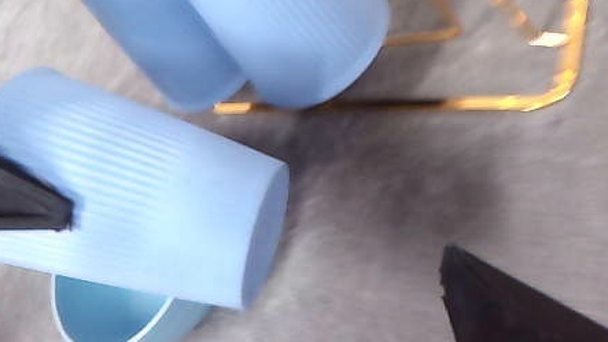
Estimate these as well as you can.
(1) Where would the bowl at pixel (106, 323) land, bottom or top, once the image is given a quarter-turn counterclockwise?
Solution: Bottom
(2) Which vertical edge of the frame is not the closest one to the cup, left or right?
Solution: Right
